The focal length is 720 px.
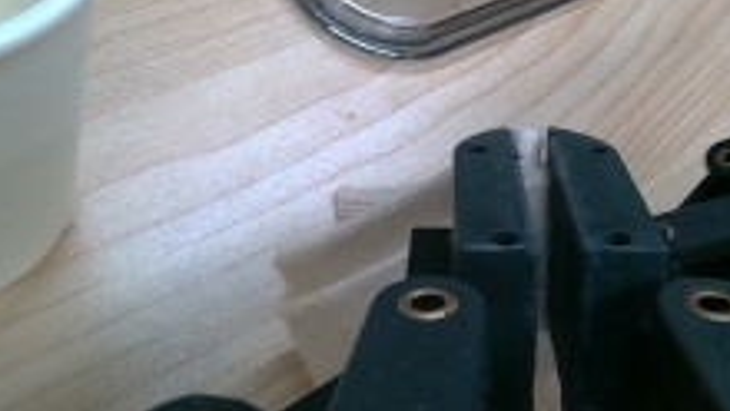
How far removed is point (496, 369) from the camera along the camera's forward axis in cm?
8.1

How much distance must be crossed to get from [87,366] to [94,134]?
5.1 cm

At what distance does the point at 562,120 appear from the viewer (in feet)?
0.684

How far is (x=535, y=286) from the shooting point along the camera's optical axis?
0.257 ft

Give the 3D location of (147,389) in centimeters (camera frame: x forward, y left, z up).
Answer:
(14.3, 4.0, -3.4)

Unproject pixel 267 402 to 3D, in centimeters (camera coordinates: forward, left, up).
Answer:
(14.5, 1.8, -3.8)

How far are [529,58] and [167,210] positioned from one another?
119mm

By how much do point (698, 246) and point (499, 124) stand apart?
0.306 feet

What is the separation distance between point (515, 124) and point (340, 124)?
5.3 cm

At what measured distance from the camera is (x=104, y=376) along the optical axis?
0.467ft

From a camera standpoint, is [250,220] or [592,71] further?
[592,71]

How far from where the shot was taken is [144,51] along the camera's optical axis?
0.583 feet

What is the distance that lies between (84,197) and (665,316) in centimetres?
12.5

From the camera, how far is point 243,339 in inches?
5.99

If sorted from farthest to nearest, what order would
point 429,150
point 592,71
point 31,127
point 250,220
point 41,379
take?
1. point 592,71
2. point 429,150
3. point 250,220
4. point 41,379
5. point 31,127

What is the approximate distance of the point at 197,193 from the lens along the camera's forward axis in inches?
6.48

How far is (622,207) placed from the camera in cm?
8.2

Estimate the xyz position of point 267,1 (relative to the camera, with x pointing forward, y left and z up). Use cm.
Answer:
(19.7, 2.6, 5.6)

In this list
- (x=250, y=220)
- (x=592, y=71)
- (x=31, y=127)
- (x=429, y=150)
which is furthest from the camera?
(x=592, y=71)

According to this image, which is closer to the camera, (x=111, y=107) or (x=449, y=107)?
(x=111, y=107)

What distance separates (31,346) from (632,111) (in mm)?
174

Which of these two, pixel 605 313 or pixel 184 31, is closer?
pixel 605 313

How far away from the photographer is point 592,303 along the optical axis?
76 mm
